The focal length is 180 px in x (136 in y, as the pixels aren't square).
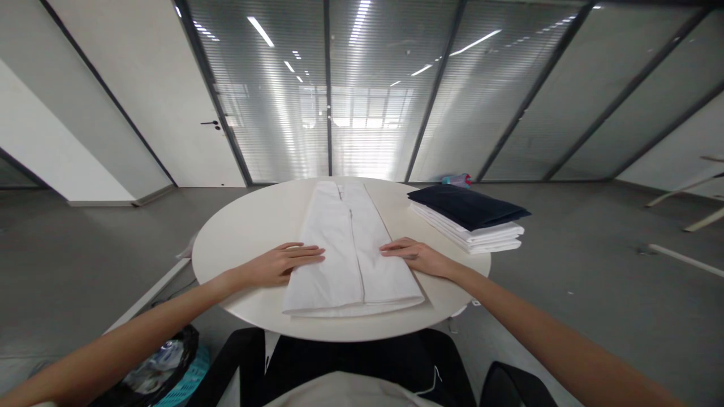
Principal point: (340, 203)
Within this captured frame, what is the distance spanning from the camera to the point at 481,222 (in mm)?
391

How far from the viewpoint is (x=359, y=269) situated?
35.7cm

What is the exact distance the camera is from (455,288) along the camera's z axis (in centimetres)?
32.0

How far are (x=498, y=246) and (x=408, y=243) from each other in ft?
0.747

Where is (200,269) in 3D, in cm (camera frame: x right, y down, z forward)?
(-30.1, 18.8, 38.4)

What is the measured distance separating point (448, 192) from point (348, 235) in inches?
12.78

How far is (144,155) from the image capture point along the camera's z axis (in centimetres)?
211.5

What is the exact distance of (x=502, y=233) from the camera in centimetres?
42.3

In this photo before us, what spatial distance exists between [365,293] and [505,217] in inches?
14.84

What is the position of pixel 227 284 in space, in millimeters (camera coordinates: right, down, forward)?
(-196, 184, 310)

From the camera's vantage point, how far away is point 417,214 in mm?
564

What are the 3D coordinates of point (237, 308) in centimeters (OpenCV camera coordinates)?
(-17.3, 23.0, 29.8)

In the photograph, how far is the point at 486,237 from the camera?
416mm

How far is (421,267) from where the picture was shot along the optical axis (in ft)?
1.136

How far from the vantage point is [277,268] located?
33.2 cm
